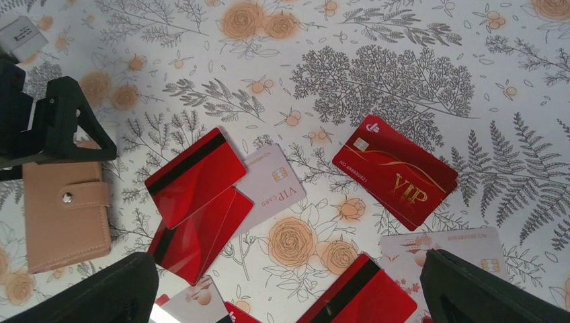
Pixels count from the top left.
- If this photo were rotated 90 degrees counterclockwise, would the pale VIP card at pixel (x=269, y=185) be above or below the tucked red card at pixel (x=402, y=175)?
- Below.
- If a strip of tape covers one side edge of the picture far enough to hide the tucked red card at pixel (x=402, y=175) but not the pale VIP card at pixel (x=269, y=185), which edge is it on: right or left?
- Right.
